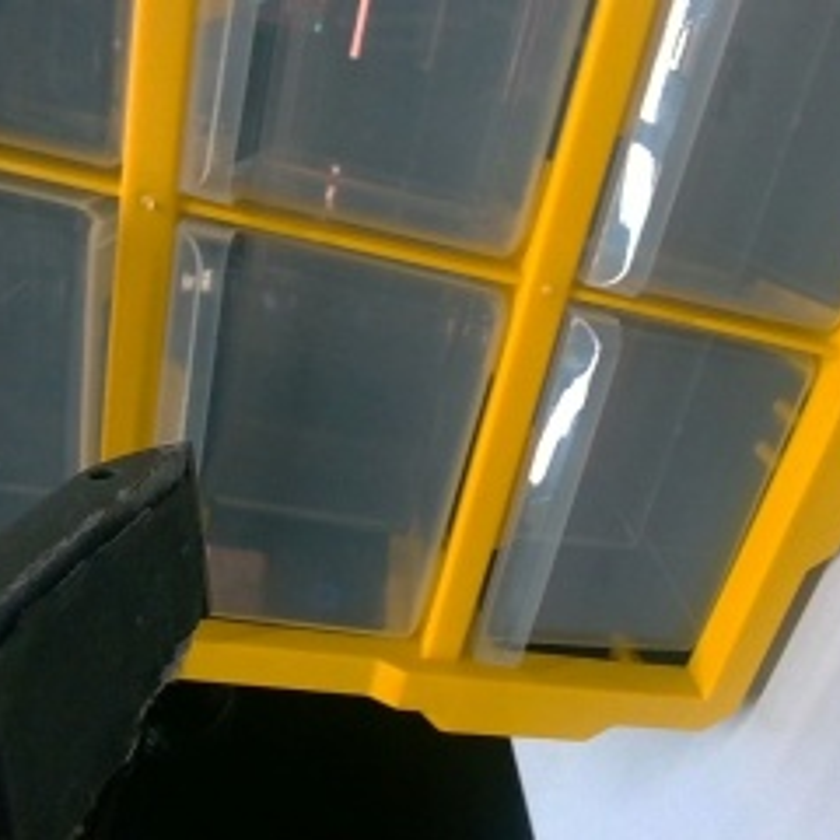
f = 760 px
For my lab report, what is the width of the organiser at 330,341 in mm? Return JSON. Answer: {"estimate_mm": 79}
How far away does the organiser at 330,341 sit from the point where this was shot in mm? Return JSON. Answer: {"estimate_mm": 196}
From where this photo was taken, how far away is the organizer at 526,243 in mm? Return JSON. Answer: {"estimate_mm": 192}
